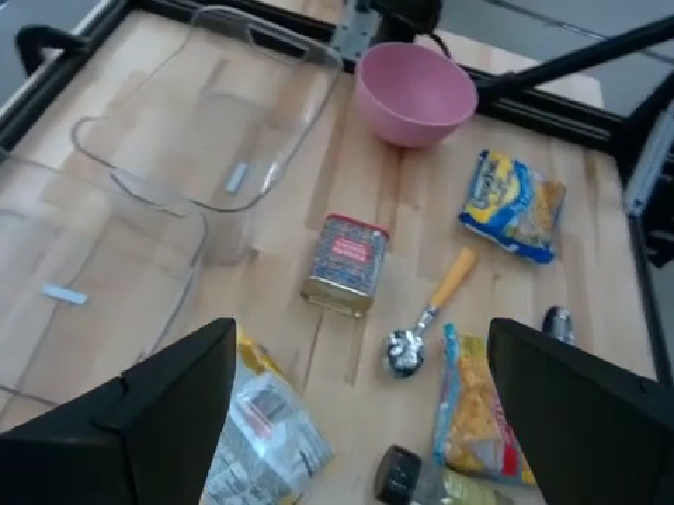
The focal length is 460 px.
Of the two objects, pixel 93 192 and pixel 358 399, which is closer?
pixel 358 399

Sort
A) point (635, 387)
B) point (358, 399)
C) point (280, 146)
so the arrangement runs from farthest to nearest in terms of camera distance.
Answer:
point (280, 146) → point (358, 399) → point (635, 387)

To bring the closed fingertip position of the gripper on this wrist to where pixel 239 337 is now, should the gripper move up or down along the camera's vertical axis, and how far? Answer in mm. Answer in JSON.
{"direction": "down", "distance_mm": 52}

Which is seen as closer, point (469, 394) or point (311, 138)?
point (469, 394)

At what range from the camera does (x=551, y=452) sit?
83 mm

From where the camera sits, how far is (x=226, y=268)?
44.7 cm

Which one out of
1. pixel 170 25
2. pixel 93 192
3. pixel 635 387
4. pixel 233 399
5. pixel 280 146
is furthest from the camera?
pixel 170 25

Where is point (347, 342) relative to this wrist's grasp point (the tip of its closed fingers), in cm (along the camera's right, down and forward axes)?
(0.3, 6.6, 32.4)

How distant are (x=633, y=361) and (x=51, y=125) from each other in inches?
26.99

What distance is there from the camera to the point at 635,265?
56.8 centimetres

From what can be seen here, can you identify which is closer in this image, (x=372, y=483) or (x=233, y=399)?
(x=233, y=399)

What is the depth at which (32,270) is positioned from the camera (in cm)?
40.4

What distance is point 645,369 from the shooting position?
49.0 centimetres

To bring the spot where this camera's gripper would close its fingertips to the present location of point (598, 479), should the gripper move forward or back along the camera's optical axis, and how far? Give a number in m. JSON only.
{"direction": "back", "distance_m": 0.038}

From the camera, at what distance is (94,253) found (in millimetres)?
426

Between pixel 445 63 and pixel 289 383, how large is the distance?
44.4cm

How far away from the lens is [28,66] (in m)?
0.532

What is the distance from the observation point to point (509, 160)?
1.901 feet

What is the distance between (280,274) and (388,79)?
30.9 cm

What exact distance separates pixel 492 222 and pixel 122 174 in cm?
40.8

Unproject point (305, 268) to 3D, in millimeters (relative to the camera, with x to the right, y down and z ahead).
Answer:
(-33, 17, 466)

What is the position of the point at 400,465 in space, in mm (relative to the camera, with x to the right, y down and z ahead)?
(49, 163, 347)

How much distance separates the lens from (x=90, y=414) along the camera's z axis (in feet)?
0.199

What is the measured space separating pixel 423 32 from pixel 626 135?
32.5cm

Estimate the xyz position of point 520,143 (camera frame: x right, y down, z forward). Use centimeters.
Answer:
(25.6, -15.2, 64.4)

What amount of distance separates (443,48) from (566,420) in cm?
64.4

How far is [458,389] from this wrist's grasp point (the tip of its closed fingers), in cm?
31.8
